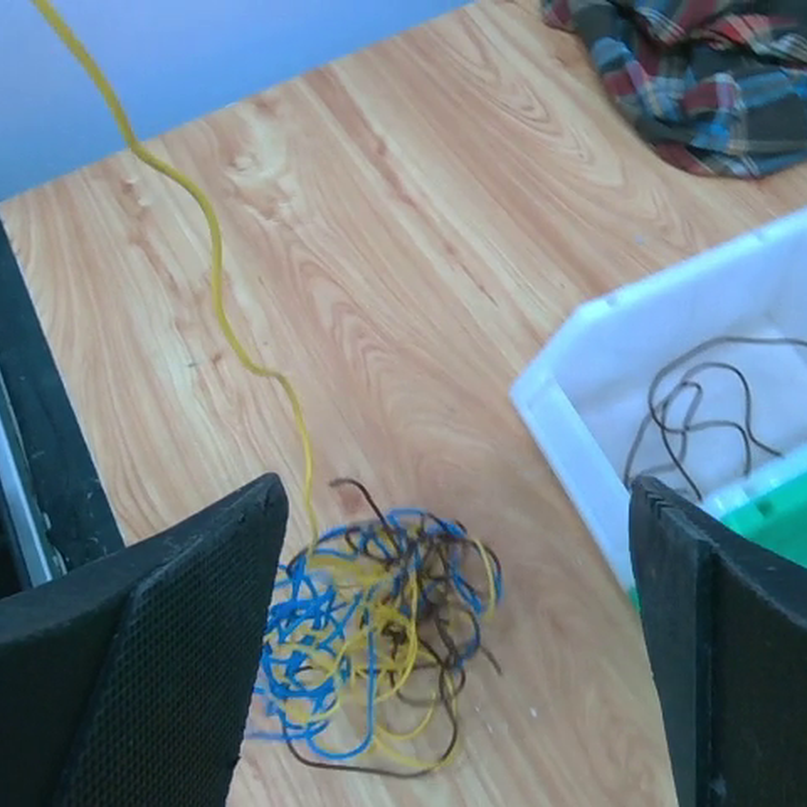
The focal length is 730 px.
lateral correction for the white bin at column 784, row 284 ... Right
jaw tips to the white bin forward along the approach axis ... 23.2cm
